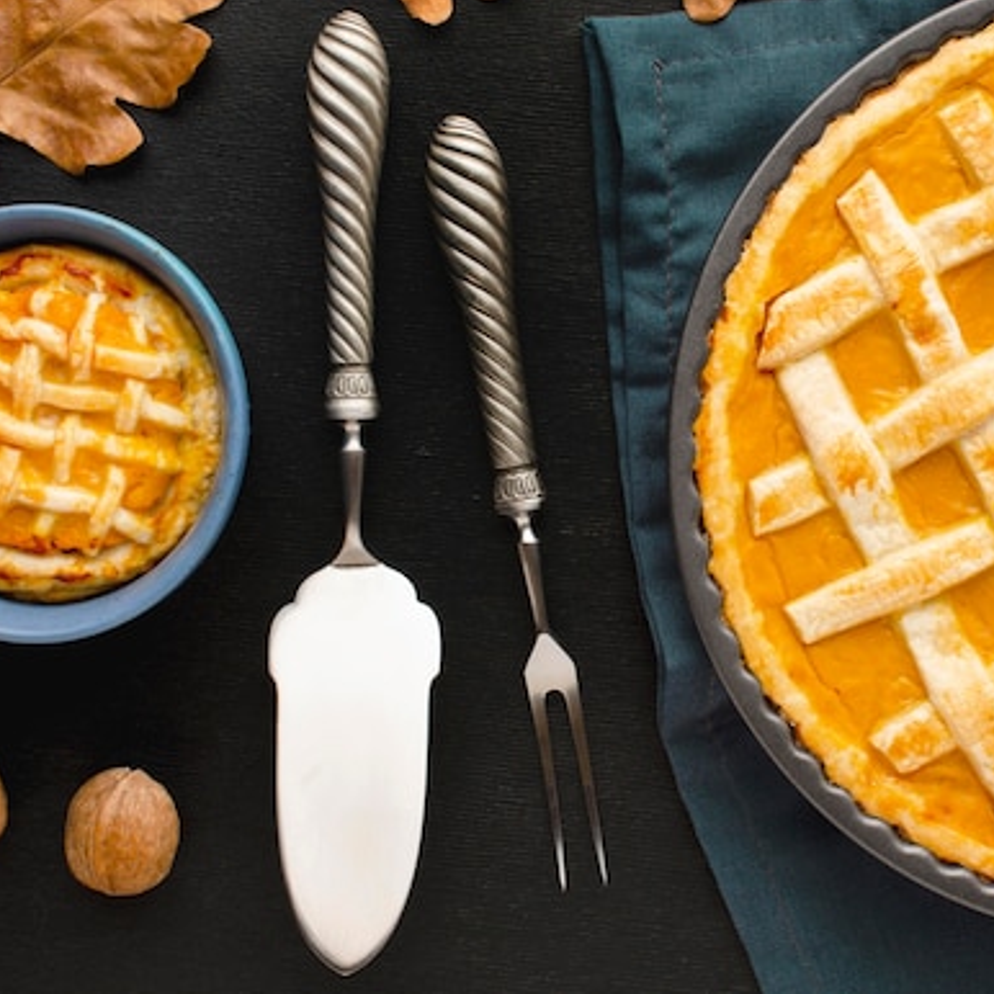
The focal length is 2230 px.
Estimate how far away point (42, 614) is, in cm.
63.2
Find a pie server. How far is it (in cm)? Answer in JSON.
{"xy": [356, 598], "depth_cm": 64.7}
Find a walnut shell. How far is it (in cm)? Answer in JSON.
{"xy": [122, 833], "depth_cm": 64.4}
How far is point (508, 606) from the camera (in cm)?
66.4
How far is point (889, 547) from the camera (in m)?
0.593
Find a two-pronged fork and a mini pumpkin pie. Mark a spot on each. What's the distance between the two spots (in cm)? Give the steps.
Two-pronged fork: pixel (506, 418), depth ≈ 64.6 cm
Mini pumpkin pie: pixel (50, 423), depth ≈ 62.6 cm
Gap in the image plane ≈ 12.7 cm
Depth gap = 64.6 - 62.6 = 2.0 cm
Total distance = sqrt(gap in the image plane^2 + depth gap^2) = sqrt(12.7^2 + 2.0^2) = 12.9 cm
